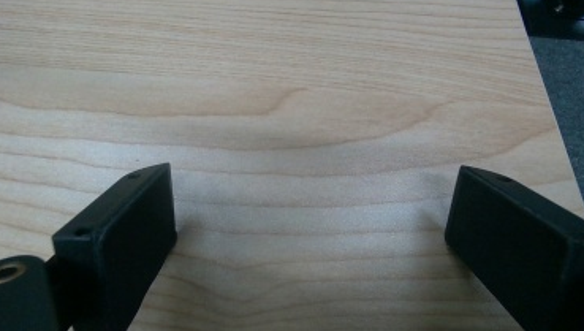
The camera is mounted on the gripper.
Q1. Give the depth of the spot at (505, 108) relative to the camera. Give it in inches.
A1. 5.0 in

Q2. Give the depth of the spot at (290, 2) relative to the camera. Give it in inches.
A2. 6.3 in

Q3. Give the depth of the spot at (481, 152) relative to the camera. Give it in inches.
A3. 4.6 in

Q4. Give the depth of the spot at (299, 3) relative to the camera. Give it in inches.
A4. 6.3 in

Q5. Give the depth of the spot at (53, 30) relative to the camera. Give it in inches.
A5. 6.1 in

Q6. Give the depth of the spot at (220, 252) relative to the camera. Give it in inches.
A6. 4.1 in

